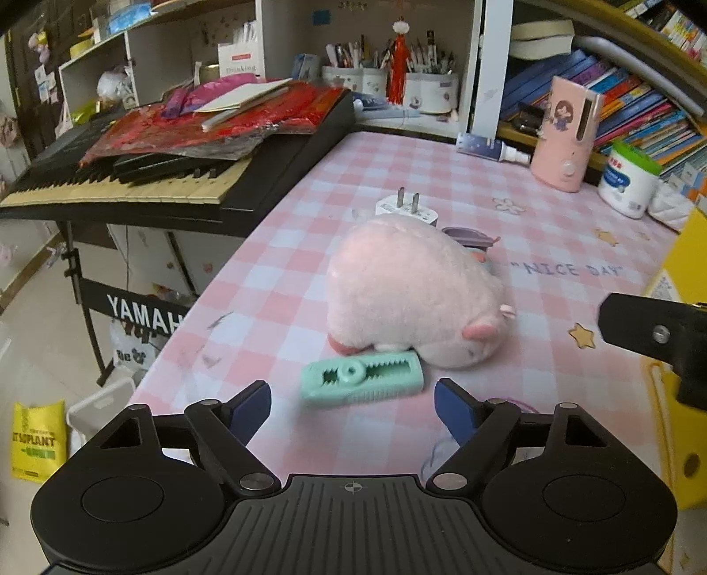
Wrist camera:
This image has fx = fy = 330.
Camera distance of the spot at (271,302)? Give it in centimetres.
23.8 cm

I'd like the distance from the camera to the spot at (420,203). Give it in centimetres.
34.1 cm

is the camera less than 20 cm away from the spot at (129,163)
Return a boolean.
false

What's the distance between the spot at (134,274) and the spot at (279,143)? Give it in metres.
1.114 m

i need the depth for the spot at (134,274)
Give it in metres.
1.133 m

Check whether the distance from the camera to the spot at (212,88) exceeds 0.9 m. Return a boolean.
false

